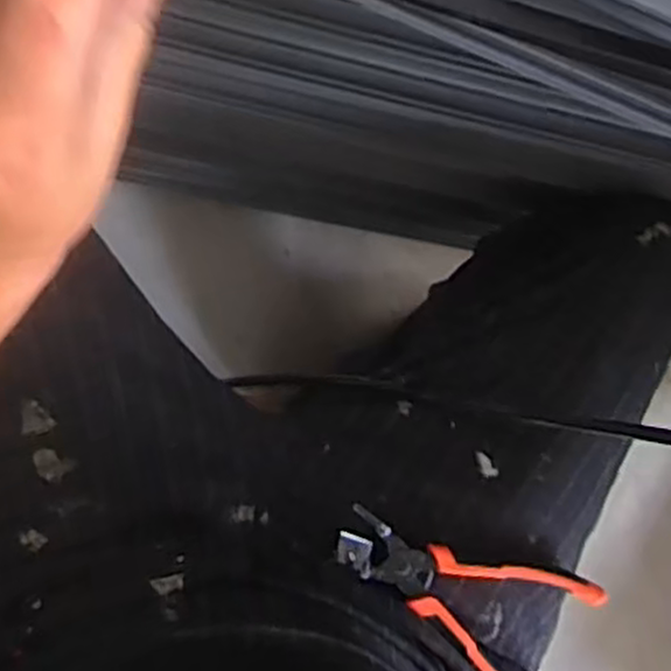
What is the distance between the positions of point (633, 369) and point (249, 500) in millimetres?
270

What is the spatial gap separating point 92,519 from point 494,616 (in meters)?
0.261

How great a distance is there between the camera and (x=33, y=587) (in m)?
0.486

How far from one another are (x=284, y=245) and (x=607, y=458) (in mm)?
527

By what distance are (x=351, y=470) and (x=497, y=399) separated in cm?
10.9

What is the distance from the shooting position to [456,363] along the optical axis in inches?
23.73

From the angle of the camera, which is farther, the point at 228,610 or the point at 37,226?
the point at 228,610

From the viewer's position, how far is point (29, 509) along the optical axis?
502mm

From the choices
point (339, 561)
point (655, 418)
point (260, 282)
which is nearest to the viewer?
point (339, 561)

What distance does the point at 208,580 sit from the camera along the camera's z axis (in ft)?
1.593

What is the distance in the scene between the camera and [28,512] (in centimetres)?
50.1

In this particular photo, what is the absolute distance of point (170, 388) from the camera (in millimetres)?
562

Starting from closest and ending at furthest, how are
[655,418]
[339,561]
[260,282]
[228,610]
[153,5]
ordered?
[153,5]
[228,610]
[339,561]
[260,282]
[655,418]

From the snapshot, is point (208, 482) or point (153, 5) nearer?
point (153, 5)

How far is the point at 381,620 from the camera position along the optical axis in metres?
0.516

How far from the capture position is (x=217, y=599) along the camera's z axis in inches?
18.55

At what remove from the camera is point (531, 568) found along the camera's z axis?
550mm

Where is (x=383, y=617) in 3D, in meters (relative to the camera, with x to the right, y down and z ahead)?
(0.028, 0.167, 0.519)

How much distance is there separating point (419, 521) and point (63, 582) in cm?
22.1

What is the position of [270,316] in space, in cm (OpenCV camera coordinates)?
(-7.7, -2.2, 99.6)

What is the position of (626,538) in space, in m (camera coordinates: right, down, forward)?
(0.366, 0.255, 1.114)

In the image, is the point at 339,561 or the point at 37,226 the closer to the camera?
the point at 37,226

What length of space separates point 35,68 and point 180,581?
354mm
